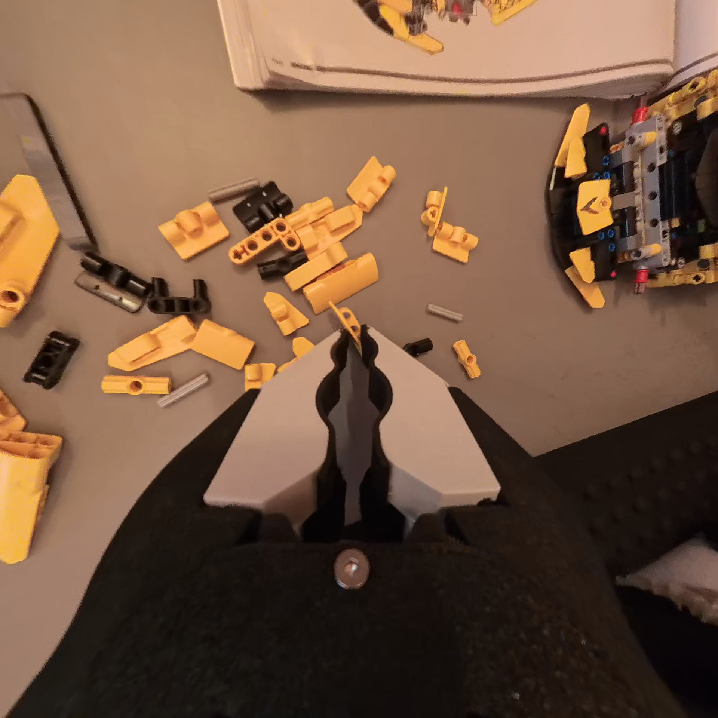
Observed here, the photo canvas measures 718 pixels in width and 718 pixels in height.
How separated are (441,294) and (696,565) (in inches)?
10.80

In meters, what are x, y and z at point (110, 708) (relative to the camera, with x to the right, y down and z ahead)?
(-0.030, 0.043, 0.037)

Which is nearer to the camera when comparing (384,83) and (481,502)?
(481,502)

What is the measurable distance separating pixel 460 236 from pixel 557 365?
11.8 centimetres

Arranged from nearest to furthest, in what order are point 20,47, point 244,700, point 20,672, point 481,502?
point 244,700, point 481,502, point 20,47, point 20,672

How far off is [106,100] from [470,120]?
17.5cm

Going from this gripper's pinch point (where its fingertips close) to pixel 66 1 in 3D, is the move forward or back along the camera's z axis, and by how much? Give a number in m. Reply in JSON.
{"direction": "back", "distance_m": 0.038}

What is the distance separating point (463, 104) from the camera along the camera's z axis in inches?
6.59

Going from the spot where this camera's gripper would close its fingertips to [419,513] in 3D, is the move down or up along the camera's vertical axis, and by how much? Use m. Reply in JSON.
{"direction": "down", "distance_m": 0.050}

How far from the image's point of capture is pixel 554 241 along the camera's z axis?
19.3cm

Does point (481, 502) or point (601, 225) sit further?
point (601, 225)

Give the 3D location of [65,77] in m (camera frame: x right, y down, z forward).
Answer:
(-0.114, -0.110, 0.117)

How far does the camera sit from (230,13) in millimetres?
130

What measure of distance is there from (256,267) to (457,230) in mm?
110

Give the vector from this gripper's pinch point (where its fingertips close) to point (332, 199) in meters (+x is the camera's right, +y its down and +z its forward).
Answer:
(-0.013, -0.067, 0.000)

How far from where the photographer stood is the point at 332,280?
15.0 cm

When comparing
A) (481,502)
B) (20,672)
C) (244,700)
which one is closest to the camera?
(244,700)

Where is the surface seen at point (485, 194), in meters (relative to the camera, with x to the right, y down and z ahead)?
(0.075, -0.097, 0.178)

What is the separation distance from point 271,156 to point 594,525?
29.6 centimetres

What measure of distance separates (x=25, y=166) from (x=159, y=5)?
0.085m

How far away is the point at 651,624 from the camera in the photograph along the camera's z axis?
0.627 ft

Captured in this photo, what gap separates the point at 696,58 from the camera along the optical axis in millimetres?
182

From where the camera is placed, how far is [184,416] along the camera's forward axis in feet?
0.472

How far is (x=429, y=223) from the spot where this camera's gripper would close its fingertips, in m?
0.072

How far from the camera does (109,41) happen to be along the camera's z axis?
120 mm

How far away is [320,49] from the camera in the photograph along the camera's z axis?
0.138 m
